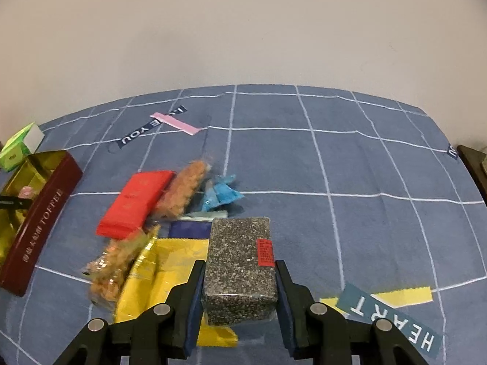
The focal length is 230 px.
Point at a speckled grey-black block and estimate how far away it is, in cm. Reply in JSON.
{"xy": [239, 288], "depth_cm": 9.5}
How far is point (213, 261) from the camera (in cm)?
10.6
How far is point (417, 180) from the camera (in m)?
0.26
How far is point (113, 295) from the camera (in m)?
0.18
